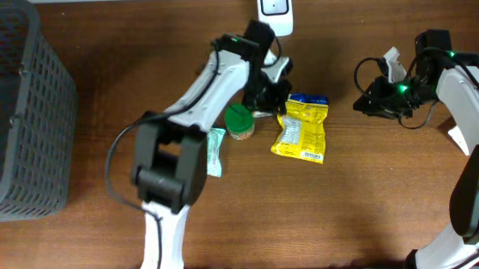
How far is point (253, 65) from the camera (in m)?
0.66
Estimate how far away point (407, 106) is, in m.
0.75
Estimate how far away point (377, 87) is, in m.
0.79
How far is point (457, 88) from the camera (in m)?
0.58
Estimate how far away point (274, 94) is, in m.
0.80
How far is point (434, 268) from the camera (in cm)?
62.7
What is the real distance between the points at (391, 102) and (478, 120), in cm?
25.4
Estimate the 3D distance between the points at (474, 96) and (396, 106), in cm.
21.8
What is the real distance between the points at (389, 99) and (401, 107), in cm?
2.8
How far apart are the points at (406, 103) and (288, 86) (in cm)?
23.1
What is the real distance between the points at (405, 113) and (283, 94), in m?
0.25
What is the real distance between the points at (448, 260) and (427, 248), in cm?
7.4
